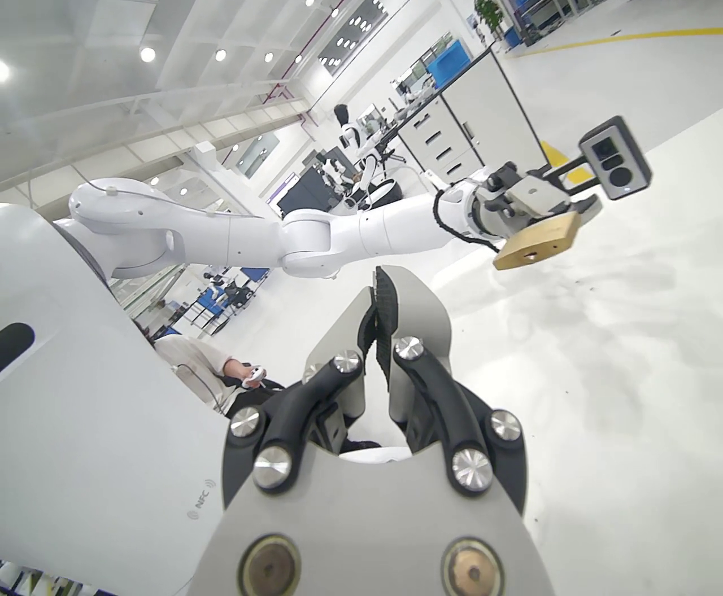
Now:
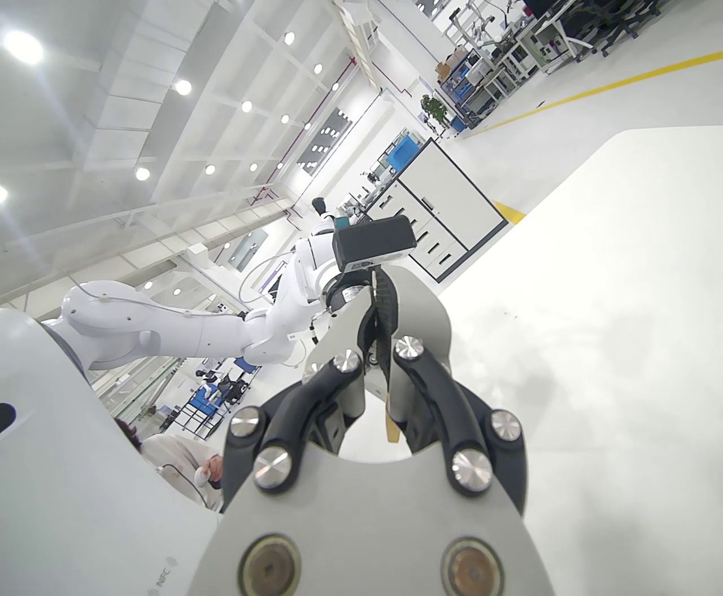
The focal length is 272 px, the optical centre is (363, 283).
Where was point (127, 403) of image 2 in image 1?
[137, 295]
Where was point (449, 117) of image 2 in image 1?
[504, 27]
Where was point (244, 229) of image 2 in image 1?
[255, 131]
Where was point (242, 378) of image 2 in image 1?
[247, 285]
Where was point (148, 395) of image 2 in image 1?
[157, 289]
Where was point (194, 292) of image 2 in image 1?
[201, 194]
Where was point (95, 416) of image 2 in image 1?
[125, 336]
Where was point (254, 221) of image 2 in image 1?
[265, 123]
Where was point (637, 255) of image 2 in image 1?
out of view
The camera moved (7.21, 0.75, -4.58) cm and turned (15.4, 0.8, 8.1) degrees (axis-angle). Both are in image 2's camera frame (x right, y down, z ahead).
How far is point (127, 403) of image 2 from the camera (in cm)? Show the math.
Same point in image 1: (137, 295)
Lens distortion: too large to triangulate
Depth by eye ≈ 442.7 cm
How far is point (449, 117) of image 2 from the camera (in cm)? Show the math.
Same point in image 1: (504, 27)
Lens distortion: too large to triangulate
Depth by eye ≈ 557.1 cm
